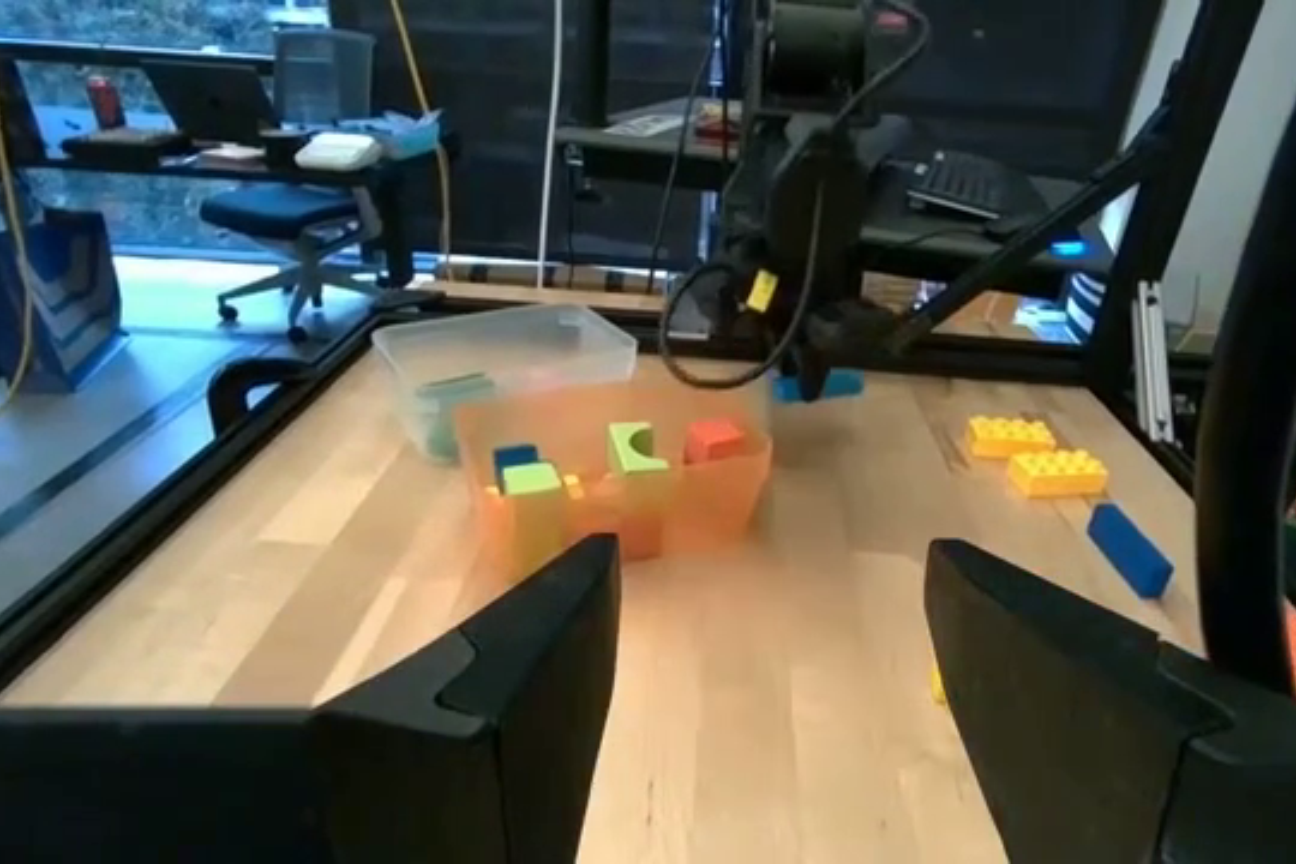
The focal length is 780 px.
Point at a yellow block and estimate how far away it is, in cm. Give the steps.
Location: (1052, 476)
Edge pixels: (1009, 474), (1105, 474)
Size in pixels = 1105 - 1009 = 96 px
Actual size ≈ 7.0 cm
Depth = focal length · actual size / size in pixels = 780 · 7.0 / 96 = 56.9 cm
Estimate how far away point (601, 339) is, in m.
0.677
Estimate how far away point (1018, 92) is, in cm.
319.5
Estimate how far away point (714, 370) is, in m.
0.757
